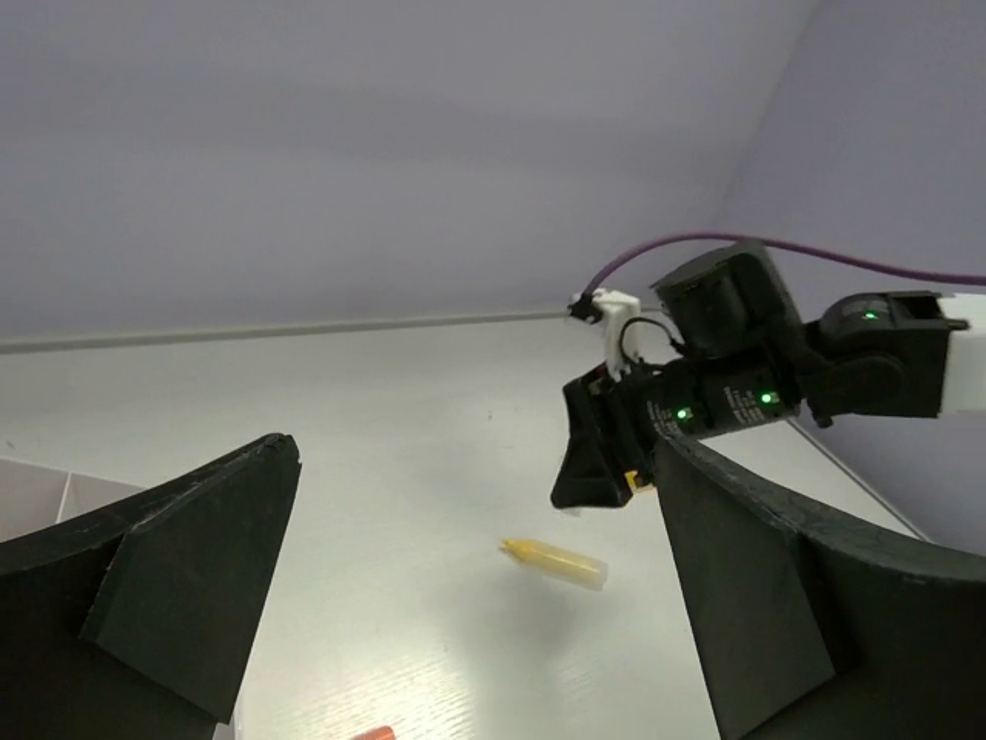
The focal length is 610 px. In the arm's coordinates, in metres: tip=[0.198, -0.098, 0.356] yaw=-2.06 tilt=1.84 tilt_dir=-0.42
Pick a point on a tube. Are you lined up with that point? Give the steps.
Tube: pixel (555, 565)
Where the gripper would land, going straight down: below the image
Error right in the image ≈ 0.147 m
Error up in the image ≈ 0.249 m
Image right, in the arm's axes = (cos(yaw), sin(yaw)) = (cos(-2.06), sin(-2.06)) = (-0.470, -0.883)
Image up, in the arm's axes = (-sin(yaw), cos(yaw)) = (0.883, -0.470)
Move = error right × image right + error up × image up = 0.147 × (-0.470, -0.883) + 0.249 × (0.883, -0.470) = (0.151, -0.247) m
New position = tip + move = (0.198, -0.098) + (0.151, -0.247) = (0.349, -0.345) m
Length of the move = √(0.151² + (-0.247)²) = 0.289 m
Lined up (within 0.02 m)? 0.289 ≥ 0.02, so no
